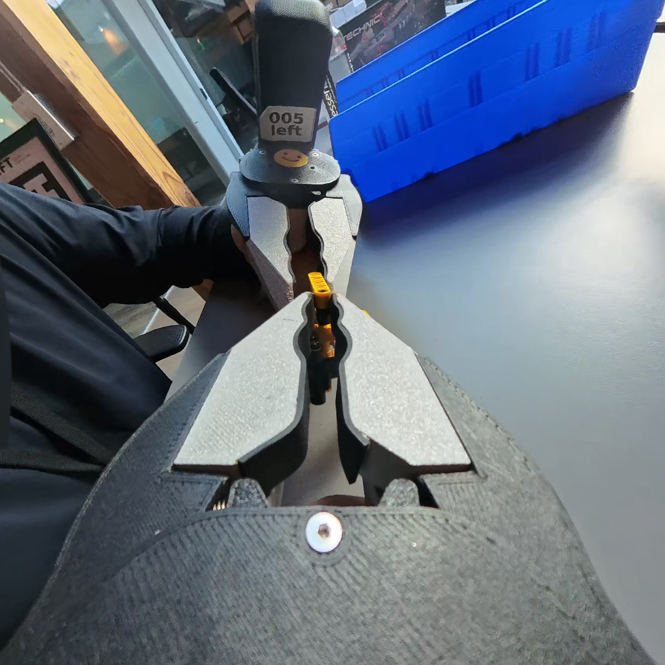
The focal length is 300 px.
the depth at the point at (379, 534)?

Depth: 5.1 centimetres.

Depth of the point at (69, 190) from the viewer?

I'd estimate 66.2 centimetres.

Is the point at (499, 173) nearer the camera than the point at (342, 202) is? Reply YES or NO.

NO

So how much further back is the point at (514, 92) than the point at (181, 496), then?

The point at (514, 92) is 22.5 centimetres farther back.

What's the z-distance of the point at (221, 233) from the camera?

Approximately 34.3 centimetres.

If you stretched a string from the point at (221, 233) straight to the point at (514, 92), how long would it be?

Approximately 32.6 centimetres.

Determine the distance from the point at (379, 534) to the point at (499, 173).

That's roughly 34.3 centimetres.

